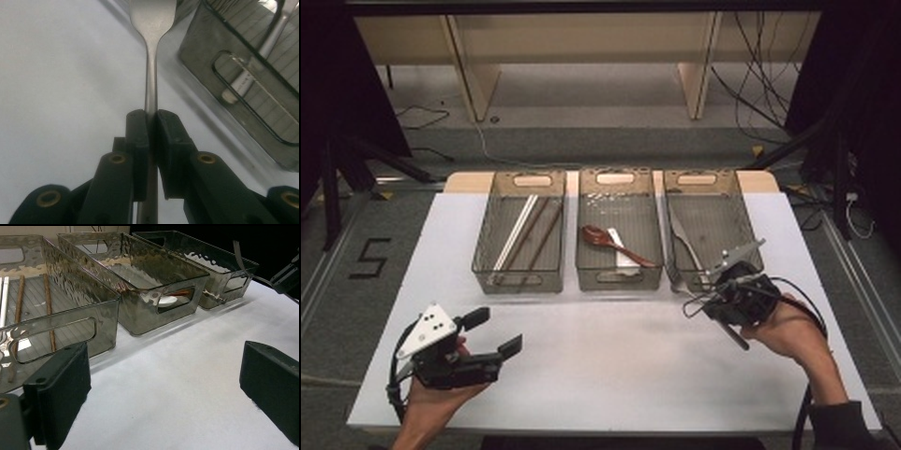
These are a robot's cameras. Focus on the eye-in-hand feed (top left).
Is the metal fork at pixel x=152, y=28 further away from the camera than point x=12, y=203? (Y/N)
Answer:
N
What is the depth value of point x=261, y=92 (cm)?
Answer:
20.1 cm
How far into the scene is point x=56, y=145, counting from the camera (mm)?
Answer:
175 mm
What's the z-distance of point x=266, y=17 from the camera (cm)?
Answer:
21.8 cm
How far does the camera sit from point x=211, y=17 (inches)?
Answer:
5.1 in
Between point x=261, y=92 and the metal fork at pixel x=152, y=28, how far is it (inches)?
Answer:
6.2 in
